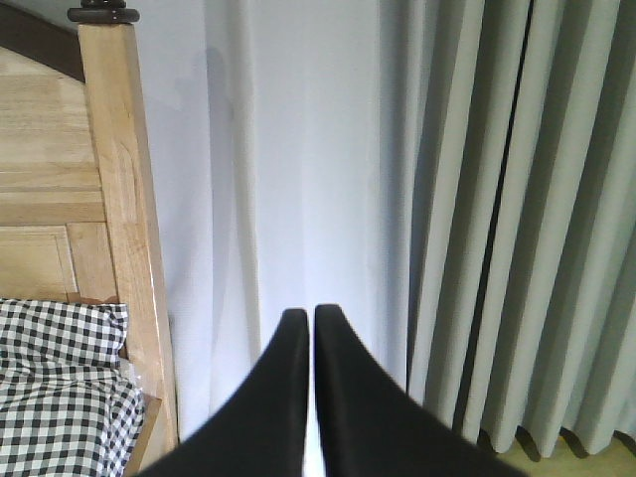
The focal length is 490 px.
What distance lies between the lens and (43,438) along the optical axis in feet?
2.06

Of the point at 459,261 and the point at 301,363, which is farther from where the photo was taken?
the point at 459,261

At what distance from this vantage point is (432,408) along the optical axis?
1222 mm

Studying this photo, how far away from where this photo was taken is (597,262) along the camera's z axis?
41.40 inches

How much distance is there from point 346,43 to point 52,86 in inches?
18.07

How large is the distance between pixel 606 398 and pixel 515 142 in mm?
707

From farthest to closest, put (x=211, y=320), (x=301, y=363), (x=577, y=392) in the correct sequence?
(x=577, y=392) > (x=211, y=320) > (x=301, y=363)

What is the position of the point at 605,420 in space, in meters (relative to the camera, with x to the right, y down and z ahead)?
(0.735, 0.502, 1.213)

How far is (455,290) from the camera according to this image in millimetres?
1103

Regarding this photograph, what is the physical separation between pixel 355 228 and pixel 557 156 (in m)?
0.44

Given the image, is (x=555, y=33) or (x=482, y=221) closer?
(x=555, y=33)

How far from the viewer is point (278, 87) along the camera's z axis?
2.717 ft

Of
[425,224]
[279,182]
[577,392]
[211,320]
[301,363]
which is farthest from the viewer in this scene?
[577,392]

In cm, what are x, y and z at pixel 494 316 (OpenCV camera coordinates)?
(41.4, 22.1, 108.9)

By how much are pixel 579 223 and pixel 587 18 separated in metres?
0.42

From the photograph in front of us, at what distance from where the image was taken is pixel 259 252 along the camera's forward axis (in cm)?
85.9

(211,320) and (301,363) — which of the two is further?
(211,320)

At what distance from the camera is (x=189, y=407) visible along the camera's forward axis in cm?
95.6

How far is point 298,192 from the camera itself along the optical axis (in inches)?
35.22

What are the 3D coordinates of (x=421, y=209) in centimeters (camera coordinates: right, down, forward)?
(23.9, -1.5, 101.9)

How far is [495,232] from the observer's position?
1.01m

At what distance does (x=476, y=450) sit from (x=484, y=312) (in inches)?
43.01

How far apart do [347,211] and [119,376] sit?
47.3 centimetres
